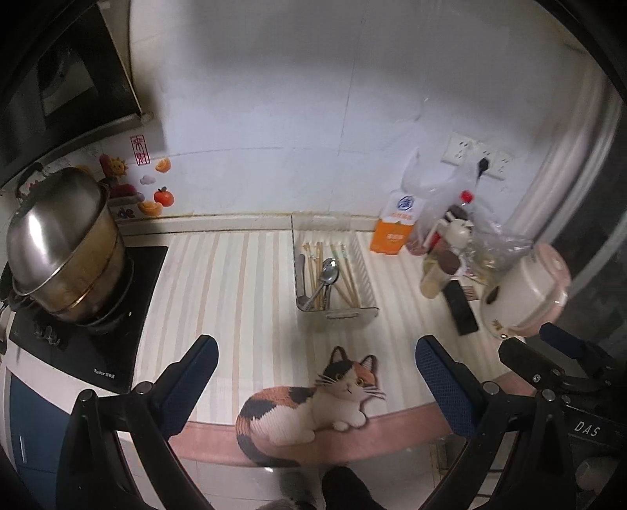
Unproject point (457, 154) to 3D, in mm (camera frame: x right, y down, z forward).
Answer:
(356, -276, 468)

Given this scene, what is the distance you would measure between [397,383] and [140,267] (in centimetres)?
65.9

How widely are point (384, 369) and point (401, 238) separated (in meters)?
0.325

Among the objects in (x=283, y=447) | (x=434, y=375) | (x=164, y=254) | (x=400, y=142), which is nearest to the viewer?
(x=434, y=375)

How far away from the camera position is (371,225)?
0.646 meters

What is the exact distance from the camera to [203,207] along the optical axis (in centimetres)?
56.2

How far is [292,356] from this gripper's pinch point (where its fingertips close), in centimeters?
32.8

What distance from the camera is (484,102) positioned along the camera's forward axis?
347 mm

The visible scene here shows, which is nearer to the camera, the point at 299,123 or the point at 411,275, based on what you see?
the point at 299,123

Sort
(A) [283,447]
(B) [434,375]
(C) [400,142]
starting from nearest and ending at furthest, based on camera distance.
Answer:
(B) [434,375]
(A) [283,447]
(C) [400,142]

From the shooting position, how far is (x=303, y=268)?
21.96 inches

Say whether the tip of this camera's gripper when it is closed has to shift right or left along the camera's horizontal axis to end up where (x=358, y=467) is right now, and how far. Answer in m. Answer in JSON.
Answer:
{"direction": "right", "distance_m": 0.079}

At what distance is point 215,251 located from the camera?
564 mm

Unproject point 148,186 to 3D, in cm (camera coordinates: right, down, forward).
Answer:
(-42.1, -20.2, 47.9)

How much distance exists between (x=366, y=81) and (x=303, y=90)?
0.404ft

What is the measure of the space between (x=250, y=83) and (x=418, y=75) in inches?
12.84

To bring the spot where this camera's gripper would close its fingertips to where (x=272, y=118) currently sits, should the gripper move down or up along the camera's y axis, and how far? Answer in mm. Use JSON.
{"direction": "up", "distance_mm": 327}

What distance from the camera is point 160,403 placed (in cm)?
6.0

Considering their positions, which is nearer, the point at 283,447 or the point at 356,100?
the point at 283,447

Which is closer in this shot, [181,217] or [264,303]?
[264,303]

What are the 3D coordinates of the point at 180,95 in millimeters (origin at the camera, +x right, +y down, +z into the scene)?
(-261, -334, 326)

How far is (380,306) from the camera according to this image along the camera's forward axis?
51.2cm

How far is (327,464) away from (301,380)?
0.550ft

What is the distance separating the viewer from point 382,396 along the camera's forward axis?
1.271 ft

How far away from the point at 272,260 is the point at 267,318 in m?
0.152

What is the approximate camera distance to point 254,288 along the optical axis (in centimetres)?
51.1

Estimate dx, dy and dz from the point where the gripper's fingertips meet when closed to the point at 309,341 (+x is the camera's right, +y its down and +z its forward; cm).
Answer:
(-0.7, 11.1, 32.0)
